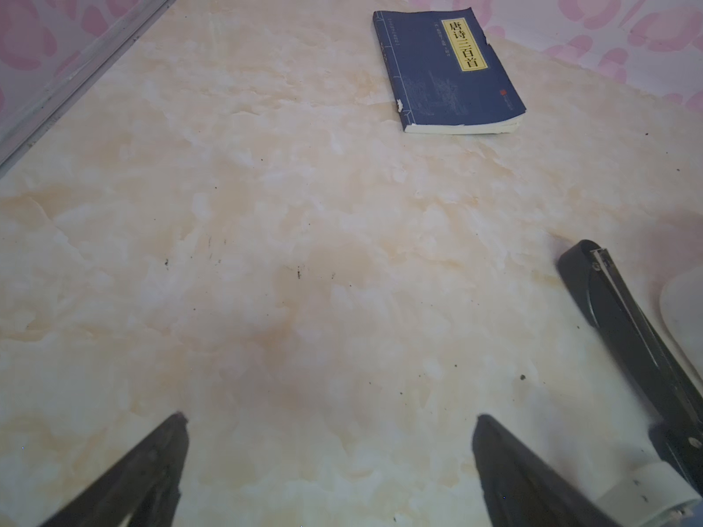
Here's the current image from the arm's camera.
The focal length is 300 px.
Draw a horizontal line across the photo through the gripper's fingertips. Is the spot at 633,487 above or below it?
Below

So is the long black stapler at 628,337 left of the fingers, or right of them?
Right

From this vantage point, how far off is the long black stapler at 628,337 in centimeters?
22.4 cm

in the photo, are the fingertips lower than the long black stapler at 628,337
Yes

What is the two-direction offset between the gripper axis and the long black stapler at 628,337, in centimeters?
23.2 cm right, 6.1 cm down

